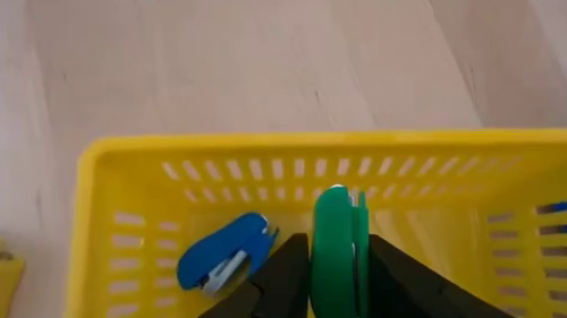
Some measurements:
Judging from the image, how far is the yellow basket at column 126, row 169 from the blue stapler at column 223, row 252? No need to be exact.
roughly 47 mm
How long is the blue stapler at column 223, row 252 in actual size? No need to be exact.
roughly 39 mm
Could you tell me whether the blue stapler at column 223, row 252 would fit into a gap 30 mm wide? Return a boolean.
true
